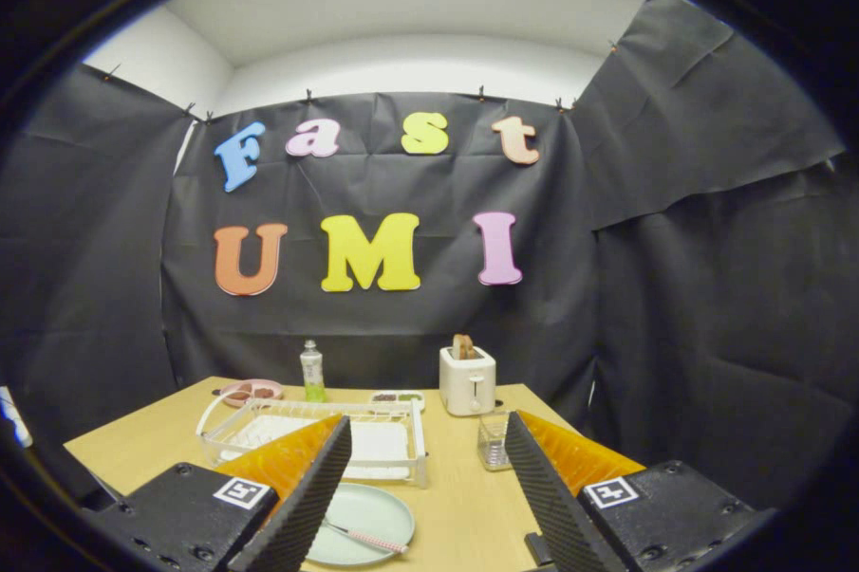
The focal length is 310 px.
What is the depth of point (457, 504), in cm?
35.5
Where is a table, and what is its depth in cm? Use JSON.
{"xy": [462, 520], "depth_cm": 31.1}
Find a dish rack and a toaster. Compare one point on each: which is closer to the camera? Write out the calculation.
Dish rack: at (378, 442), depth ≈ 55.5 cm
Toaster: at (467, 381), depth ≈ 72.0 cm
Depths: 55.5 < 72.0
Answer: dish rack
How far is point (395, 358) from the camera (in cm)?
102.8
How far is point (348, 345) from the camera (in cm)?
101.0
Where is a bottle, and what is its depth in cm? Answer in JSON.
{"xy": [311, 371], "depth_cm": 77.4}
